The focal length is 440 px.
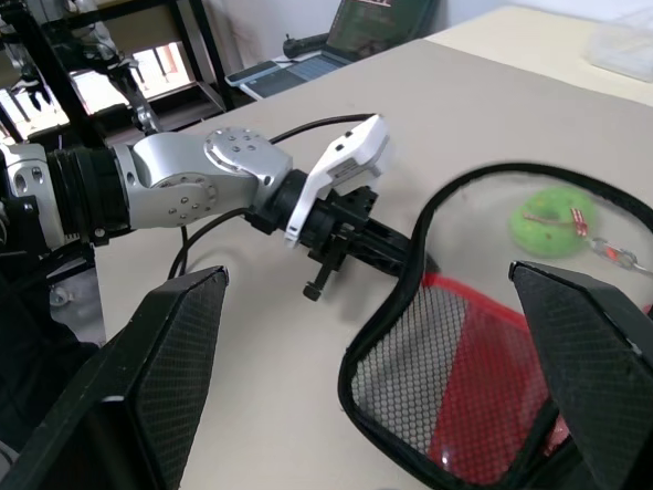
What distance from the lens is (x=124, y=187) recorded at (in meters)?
0.273

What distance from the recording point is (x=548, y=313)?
0.090 metres

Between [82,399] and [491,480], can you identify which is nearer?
[82,399]

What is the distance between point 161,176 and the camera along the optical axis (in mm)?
274

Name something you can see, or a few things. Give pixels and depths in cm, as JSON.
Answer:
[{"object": "green tag", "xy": [549, 218], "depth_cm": 35.8}]

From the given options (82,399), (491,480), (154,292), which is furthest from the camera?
(491,480)

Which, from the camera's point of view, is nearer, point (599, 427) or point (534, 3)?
point (599, 427)

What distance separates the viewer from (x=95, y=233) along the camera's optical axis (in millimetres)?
279

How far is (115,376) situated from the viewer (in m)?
0.062

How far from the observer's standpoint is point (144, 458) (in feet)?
0.208

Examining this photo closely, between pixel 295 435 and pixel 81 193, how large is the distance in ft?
0.653

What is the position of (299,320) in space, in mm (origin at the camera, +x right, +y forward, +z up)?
(-20, 335, -57)

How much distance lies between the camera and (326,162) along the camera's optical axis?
0.299m

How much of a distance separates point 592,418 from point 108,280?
1.289ft

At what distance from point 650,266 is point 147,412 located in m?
0.363

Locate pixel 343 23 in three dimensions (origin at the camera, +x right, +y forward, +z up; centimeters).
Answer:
(4.4, 113.9, 58.6)

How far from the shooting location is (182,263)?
387mm

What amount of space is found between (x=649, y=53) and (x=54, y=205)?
0.712 m
